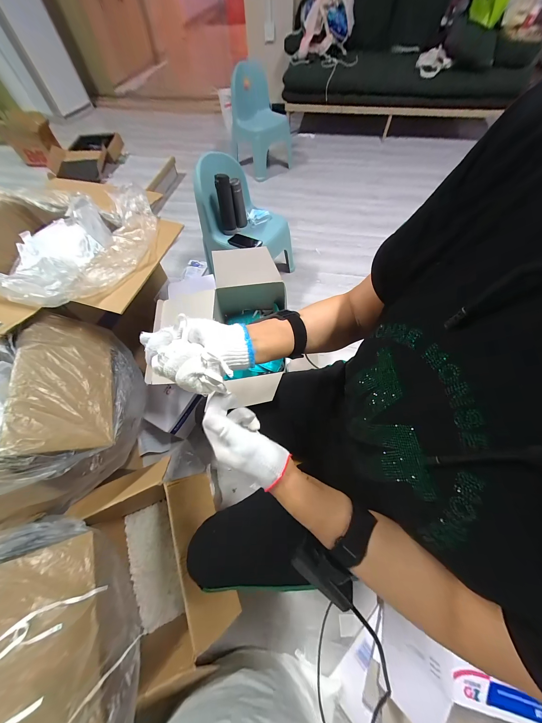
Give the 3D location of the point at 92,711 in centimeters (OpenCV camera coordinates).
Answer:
(-29.8, 58.4, 38.3)

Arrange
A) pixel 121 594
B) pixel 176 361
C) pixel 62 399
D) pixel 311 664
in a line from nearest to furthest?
pixel 176 361, pixel 121 594, pixel 62 399, pixel 311 664

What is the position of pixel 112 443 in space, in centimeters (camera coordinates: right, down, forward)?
(-42.7, 22.1, 61.6)

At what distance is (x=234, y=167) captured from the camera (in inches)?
43.68

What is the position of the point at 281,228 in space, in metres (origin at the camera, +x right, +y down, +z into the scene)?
(0.057, -0.724, 1.250)

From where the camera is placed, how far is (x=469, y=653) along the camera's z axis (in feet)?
0.657

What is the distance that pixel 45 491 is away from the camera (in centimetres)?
52.4

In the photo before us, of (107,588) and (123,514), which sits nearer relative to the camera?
(107,588)

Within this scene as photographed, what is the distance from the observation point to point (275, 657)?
26.22 inches

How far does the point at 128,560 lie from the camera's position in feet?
2.460

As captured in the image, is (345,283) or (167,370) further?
(345,283)

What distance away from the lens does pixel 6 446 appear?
0.465m

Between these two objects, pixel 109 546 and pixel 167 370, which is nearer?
pixel 167 370

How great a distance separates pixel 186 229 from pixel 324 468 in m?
1.905

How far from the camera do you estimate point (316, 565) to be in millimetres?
255

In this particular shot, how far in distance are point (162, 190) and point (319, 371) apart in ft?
8.110

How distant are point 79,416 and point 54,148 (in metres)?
2.401

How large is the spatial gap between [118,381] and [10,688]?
1.890ft

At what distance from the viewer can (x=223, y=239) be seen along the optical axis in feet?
3.844

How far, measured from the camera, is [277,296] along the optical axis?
2.337 feet

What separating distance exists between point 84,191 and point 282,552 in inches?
60.21

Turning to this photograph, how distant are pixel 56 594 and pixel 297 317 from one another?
2.198 ft

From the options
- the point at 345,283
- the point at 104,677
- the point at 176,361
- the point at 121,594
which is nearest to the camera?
the point at 176,361
